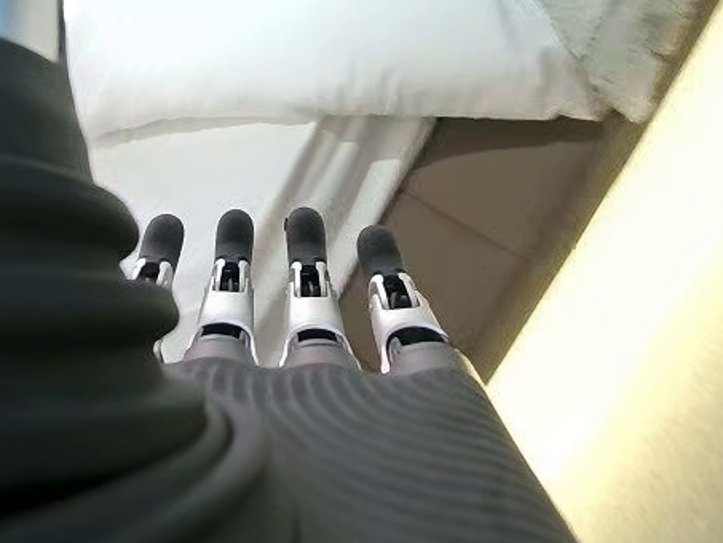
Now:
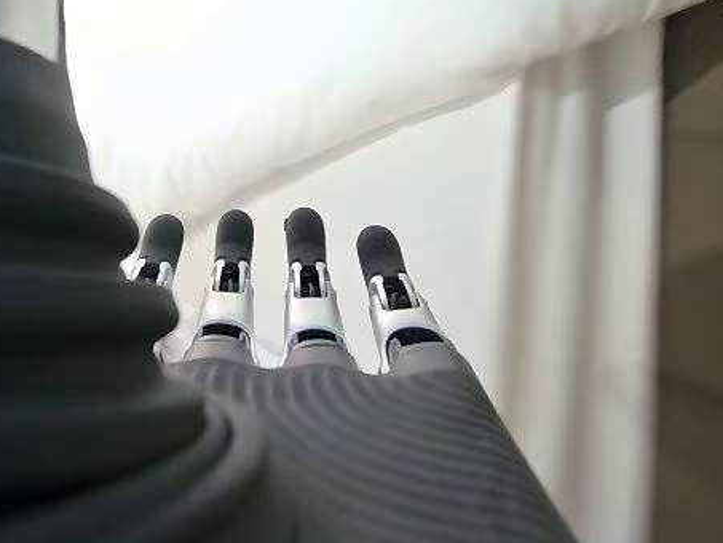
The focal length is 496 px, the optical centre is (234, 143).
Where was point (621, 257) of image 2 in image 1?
[334, 249]
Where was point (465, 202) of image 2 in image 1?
[259, 181]
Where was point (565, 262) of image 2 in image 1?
hidden
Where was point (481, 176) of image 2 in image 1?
[273, 170]
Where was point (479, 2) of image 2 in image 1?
[314, 65]
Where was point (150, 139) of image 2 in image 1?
[109, 55]
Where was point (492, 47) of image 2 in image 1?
[311, 95]
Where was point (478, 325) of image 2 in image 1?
hidden
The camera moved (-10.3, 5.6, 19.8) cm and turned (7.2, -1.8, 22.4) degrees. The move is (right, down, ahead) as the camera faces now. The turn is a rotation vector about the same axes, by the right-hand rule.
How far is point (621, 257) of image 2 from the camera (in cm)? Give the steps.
Match in image 1: (334, 249)
Lens distortion: too large to triangulate
Depth ~ 40.0 cm
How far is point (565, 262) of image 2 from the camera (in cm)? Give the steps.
Match in image 1: hidden, so can't triangulate
Depth ~ 39.3 cm
